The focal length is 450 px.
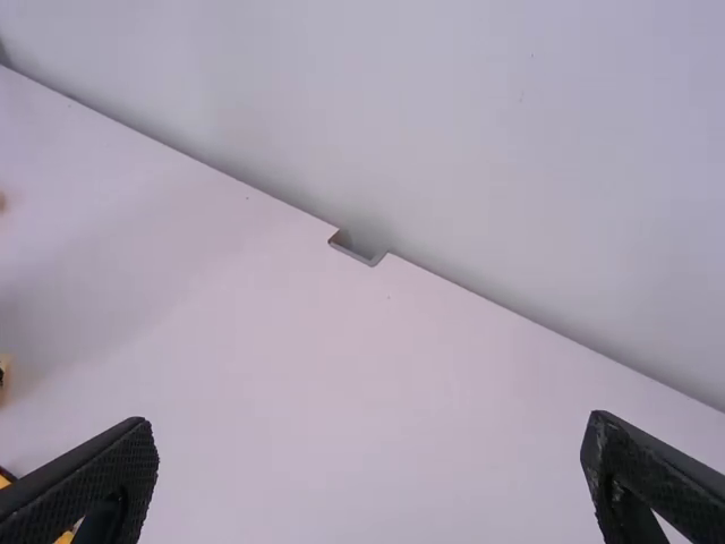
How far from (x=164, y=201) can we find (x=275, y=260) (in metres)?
0.172

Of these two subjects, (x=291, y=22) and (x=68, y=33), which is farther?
(x=68, y=33)

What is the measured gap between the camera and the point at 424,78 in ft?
1.266

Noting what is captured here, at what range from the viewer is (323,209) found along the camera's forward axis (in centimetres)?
55.5

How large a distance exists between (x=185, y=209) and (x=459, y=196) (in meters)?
0.322

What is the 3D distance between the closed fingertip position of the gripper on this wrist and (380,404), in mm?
291

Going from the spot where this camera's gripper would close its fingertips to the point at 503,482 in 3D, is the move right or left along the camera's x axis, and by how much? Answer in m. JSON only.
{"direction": "right", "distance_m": 0.107}

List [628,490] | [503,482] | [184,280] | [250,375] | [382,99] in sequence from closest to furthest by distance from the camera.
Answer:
[628,490] < [503,482] < [250,375] < [382,99] < [184,280]

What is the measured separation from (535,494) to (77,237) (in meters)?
0.512

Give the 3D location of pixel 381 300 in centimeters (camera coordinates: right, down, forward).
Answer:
(1.8, 2.4, 45.7)

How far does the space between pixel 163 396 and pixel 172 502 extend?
0.087 m

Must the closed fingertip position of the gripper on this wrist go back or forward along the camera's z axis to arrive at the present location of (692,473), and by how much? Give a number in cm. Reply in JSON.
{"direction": "back", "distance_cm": 2.9}

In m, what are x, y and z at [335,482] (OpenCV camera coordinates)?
(-0.021, 0.153, 0.330)

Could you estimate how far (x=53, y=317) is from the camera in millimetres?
409

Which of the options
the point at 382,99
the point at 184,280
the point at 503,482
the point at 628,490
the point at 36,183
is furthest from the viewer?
the point at 36,183

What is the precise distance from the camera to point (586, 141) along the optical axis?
343 millimetres

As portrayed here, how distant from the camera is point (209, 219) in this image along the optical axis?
0.521 m

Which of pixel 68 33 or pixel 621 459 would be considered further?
pixel 68 33

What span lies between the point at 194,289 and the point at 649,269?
16.51 inches

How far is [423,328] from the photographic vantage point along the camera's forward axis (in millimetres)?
436

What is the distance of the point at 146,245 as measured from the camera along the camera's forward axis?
1.585 ft

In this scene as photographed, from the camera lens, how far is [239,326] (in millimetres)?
420

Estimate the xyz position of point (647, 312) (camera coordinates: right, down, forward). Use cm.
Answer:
(25.6, 3.2, 39.8)

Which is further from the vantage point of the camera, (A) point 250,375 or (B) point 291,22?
(B) point 291,22

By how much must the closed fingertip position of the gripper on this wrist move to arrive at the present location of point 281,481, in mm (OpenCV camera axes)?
(-62, 116, 232)

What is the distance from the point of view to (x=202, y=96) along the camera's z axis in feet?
1.829

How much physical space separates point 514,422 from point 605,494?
0.311 m
